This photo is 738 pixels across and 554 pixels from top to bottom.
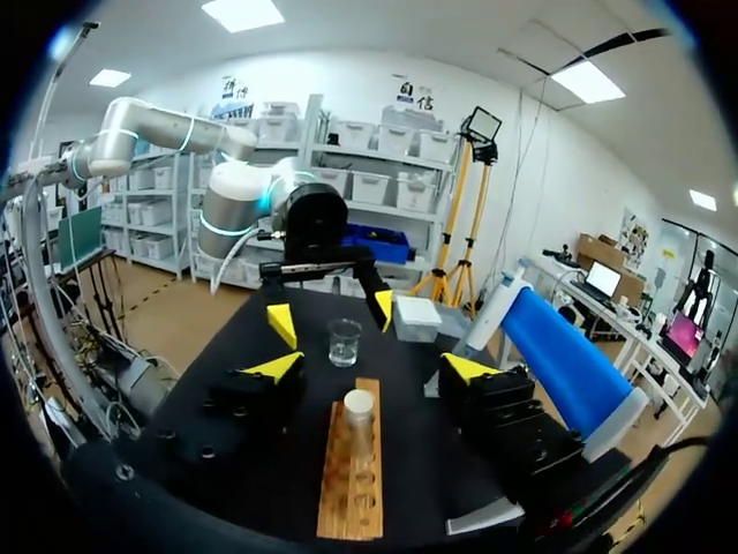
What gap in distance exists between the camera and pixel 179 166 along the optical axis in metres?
1.793

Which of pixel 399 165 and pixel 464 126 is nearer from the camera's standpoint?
pixel 464 126

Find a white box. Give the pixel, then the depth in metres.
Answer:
(419, 316), 0.593 metres

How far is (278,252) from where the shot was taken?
227.2 centimetres

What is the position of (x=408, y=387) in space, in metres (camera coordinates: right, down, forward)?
(0.069, 0.233, 0.444)

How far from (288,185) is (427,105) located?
2306mm

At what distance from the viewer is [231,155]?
1.827ft

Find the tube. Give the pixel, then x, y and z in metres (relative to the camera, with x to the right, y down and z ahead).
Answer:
[360,419], at (-0.017, 0.187, 0.265)

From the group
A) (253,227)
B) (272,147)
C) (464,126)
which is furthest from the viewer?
(272,147)

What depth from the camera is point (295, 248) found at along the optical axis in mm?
271

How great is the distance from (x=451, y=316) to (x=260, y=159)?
2.299m

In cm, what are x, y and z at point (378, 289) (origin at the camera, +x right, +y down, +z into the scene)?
(0.5, 2.0, 25.4)

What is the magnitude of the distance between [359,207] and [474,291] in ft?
5.434

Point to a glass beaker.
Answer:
(343, 341)

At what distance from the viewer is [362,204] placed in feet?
5.945

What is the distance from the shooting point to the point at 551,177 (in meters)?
2.146

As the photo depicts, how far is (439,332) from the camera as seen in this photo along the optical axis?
64.6cm

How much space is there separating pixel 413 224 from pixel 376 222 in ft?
1.215

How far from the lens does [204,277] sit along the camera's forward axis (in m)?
2.020

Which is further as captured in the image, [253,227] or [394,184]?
[394,184]

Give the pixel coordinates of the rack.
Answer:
[353,485]
